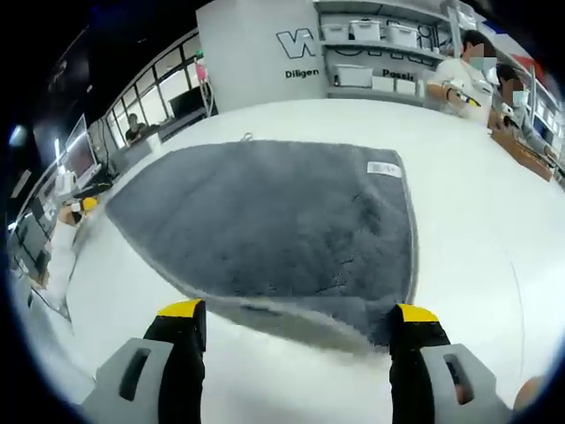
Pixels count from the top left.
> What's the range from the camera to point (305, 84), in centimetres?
203.2 centimetres
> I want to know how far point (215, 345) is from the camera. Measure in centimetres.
12.0 centimetres
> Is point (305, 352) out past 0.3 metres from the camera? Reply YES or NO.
NO
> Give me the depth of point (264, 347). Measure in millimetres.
118 millimetres
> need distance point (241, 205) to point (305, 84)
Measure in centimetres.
256.5 centimetres
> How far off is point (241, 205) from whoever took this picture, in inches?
9.2 inches
